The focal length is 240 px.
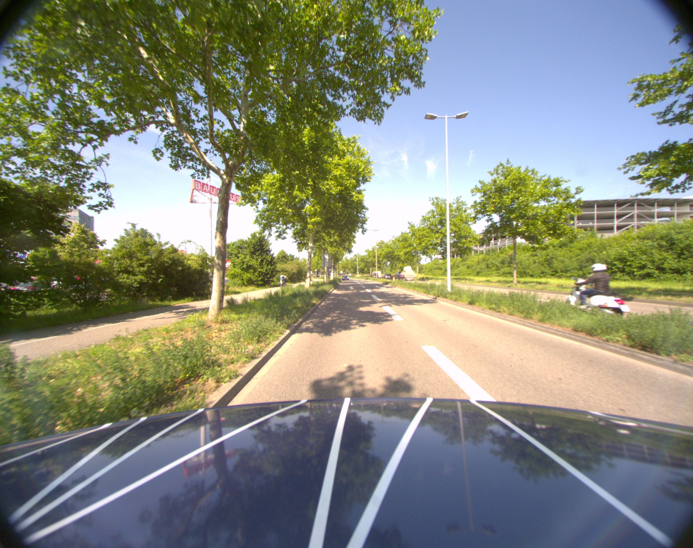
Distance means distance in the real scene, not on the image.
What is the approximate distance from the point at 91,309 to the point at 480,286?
27.0 meters

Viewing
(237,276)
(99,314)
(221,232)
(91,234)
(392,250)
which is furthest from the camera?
(392,250)

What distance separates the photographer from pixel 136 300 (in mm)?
13160

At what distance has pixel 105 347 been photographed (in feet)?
18.7

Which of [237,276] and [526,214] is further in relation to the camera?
[237,276]

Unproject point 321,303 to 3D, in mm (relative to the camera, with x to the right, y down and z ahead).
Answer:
(-1381, 1389, 12798)

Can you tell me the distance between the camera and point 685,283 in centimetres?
1657

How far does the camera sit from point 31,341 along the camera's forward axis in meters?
6.43

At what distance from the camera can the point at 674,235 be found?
21.6 metres

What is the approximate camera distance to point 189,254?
1719 centimetres

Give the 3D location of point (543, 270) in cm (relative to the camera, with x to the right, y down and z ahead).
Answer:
(2522, -80, 3130)

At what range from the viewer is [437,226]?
3661 cm

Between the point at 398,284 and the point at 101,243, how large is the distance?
24.9 metres

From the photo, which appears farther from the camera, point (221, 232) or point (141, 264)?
point (141, 264)

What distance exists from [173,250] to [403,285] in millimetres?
17782

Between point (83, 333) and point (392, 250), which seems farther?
point (392, 250)

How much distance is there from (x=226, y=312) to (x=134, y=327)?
2870 mm

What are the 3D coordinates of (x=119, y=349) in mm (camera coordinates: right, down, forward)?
(-5007, 1585, 5332)

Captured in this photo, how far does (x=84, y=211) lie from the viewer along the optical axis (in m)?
7.14

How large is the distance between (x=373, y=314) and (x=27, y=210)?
11277 millimetres

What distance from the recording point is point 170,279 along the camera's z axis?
1400 centimetres

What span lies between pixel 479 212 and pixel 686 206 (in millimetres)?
100253

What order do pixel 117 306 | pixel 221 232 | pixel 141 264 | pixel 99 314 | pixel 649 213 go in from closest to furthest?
pixel 221 232 → pixel 99 314 → pixel 117 306 → pixel 141 264 → pixel 649 213
